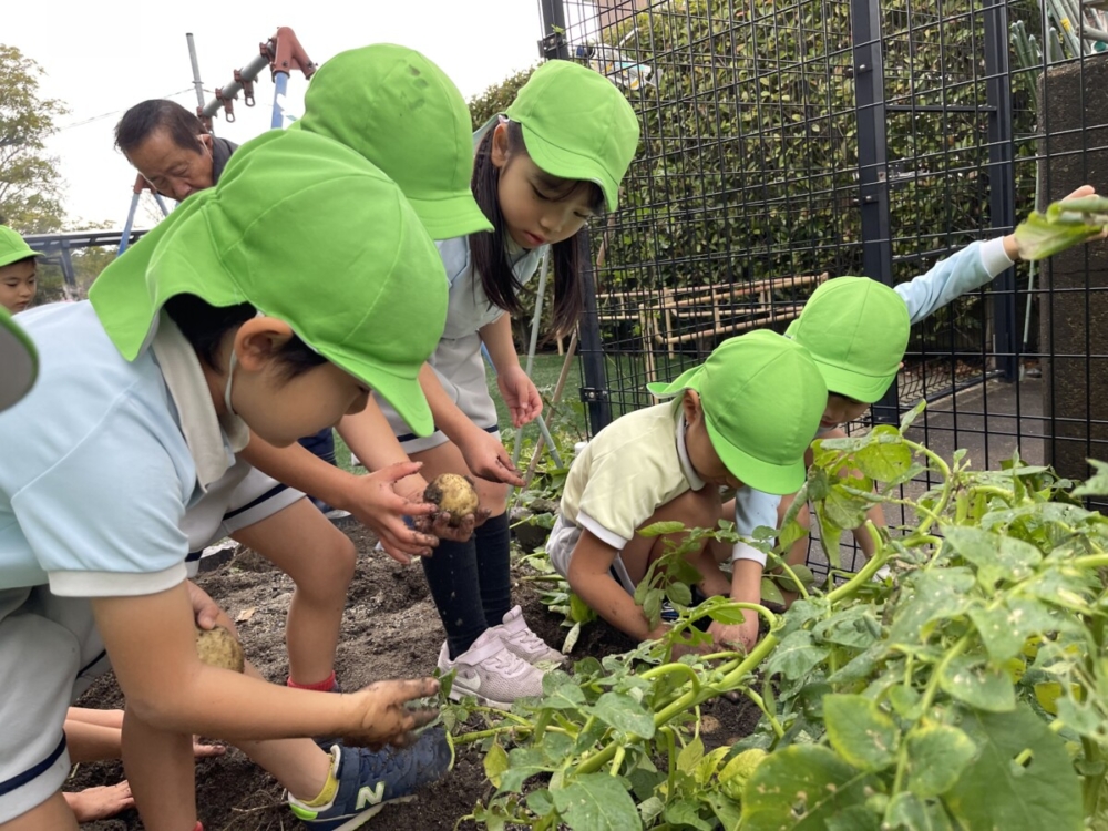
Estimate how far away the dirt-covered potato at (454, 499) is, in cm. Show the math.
Opposite edges: (433, 480), (474, 516)
Actual size ≈ 8.1 cm
Size in pixels = √((474 - 433)² + (516 - 480)²) = 55 px
Focal length ≈ 840 px
Distance from the camera = focal length · actual size / size in pixels = 840 · 8.1 / 55 = 123.7 cm
